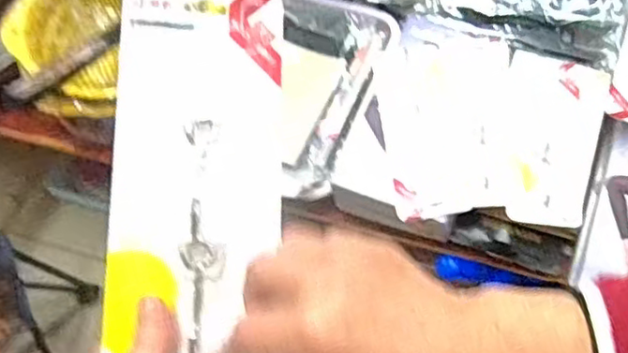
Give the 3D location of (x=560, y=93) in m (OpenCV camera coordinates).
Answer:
(0.328, -0.111, 0.801)

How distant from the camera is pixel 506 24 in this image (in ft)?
2.835

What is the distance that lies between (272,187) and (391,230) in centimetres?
43.3

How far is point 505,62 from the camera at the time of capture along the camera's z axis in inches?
32.67

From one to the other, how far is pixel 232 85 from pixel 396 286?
0.530 ft

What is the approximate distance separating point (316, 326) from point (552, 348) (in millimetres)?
111

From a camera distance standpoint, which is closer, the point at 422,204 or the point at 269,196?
the point at 269,196

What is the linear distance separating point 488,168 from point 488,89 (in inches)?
4.45

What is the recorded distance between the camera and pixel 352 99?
2.908ft

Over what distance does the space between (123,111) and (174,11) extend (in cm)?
6.8

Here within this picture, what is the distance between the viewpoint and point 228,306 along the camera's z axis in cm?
38.3

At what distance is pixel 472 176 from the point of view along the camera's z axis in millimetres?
769

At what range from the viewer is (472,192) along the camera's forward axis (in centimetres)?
76.0

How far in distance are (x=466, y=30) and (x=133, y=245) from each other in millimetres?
631

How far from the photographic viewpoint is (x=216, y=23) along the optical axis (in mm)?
407

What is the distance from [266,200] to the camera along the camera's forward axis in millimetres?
395

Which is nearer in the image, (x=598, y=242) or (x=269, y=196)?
(x=269, y=196)

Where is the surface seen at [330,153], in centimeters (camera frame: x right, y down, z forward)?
(2.6, -3.2, 86.0)

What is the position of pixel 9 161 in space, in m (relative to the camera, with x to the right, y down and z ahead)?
(-0.615, -0.035, 1.494)

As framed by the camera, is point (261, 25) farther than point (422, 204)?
No

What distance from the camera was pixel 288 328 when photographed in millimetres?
307
